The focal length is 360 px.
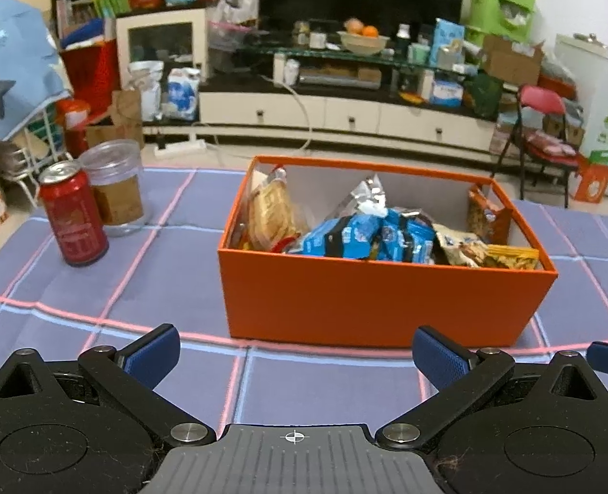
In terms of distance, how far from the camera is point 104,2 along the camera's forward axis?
142.4 cm

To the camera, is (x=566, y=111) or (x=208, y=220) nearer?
(x=208, y=220)

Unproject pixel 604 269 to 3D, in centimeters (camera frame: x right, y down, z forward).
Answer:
(47.8, 3.8, 42.4)

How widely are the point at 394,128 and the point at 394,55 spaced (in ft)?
1.178

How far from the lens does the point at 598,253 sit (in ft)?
1.502

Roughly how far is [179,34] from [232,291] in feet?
5.369

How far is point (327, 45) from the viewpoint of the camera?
1445 mm

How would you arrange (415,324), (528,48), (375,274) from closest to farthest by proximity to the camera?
(375,274) < (415,324) < (528,48)

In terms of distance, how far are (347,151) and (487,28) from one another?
105.5 cm

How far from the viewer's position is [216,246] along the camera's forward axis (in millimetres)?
424

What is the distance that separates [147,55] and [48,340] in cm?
170.6

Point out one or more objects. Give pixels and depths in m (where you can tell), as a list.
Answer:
- red chair [542, 101]: 1.245 m
- orange box [384, 301]: 0.277 m
- TV stand [340, 109]: 1.485 m
- clear jar [116, 193]
- checked blue tablecloth [176, 278]: 0.377 m
- red can [72, 218]: 0.340 m

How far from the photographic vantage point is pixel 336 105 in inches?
58.10

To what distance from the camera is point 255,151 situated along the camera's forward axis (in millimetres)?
1570

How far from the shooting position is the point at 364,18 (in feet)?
4.837

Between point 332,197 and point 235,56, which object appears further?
point 235,56

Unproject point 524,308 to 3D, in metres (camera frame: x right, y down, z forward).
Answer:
(0.200, 0.057, 0.281)

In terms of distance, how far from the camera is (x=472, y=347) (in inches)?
12.48
